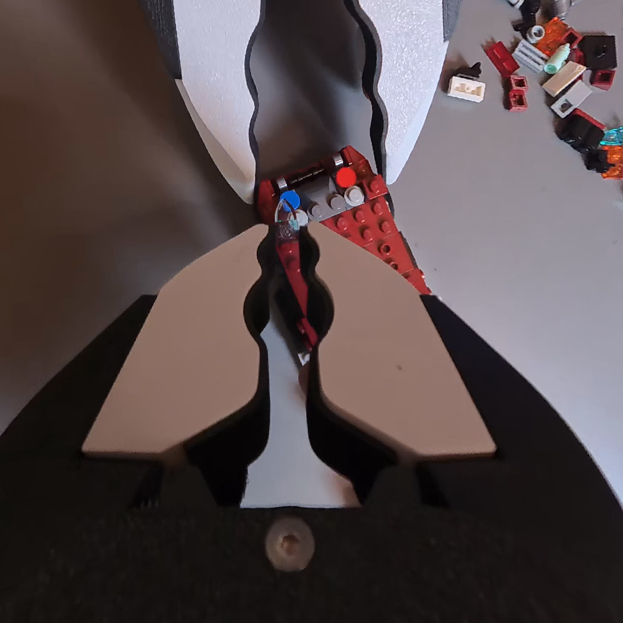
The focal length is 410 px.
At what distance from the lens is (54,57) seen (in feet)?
0.529

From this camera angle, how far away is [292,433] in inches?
7.65

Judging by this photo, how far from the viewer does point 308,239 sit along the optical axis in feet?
0.380

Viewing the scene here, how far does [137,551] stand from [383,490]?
0.033 metres

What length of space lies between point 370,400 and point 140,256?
139 mm

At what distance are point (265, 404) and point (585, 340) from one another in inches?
7.63

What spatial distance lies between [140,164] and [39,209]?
47mm

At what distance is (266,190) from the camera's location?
6.19 inches

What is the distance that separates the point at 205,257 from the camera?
106mm

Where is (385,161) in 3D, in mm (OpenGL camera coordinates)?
(28, 59, -153)

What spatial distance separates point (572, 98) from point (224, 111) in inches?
6.59

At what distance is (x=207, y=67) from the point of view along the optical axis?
12.2 cm

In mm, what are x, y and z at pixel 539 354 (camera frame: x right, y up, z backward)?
(108, -18, -207)

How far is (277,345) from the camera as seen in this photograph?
19.0 centimetres

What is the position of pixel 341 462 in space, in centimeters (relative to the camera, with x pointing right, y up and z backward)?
(0.5, -2.6, -7.8)

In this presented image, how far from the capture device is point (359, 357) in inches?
3.23

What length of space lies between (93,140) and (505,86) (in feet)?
0.639

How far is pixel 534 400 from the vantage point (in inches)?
3.00
